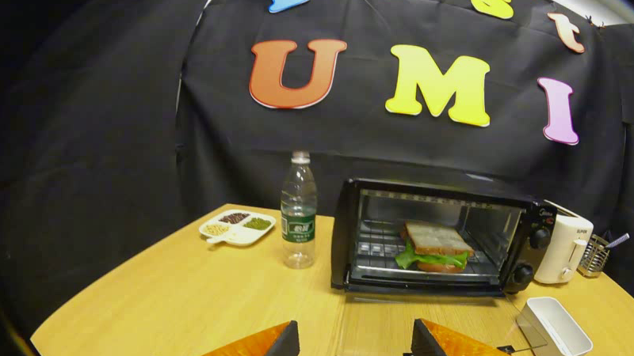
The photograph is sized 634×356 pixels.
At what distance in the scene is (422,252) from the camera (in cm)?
31.7

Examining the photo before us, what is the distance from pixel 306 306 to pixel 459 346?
25.6cm

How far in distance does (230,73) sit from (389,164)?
595 mm

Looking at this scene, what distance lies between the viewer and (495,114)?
60.9 centimetres

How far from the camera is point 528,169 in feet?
1.932

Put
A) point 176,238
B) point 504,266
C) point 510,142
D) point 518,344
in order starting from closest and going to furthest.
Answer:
point 518,344
point 504,266
point 176,238
point 510,142

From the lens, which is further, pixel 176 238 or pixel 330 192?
pixel 330 192

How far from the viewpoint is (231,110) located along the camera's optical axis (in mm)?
736

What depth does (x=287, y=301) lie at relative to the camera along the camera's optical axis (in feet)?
1.016

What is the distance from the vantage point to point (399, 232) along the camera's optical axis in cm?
42.5

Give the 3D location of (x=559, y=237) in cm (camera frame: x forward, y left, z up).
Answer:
(28.4, -41.7, -9.6)

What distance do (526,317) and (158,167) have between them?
949mm

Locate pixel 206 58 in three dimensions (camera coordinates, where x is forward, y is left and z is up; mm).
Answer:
(707, 386, 473)

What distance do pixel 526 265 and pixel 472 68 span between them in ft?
2.197

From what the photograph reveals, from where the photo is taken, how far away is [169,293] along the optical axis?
0.296 metres

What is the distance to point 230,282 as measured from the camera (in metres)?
0.346

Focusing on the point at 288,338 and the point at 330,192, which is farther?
the point at 330,192

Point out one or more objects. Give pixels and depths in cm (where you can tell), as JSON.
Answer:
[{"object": "white tray", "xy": [555, 327], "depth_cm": 16.9}, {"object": "divided dish", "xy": [236, 227], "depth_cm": 51.0}, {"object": "electric oven", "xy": [437, 248], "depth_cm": 31.4}, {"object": "water bottle", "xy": [299, 213]}, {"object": "small wire holder", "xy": [595, 254]}, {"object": "table", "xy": [174, 307], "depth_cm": 26.8}]
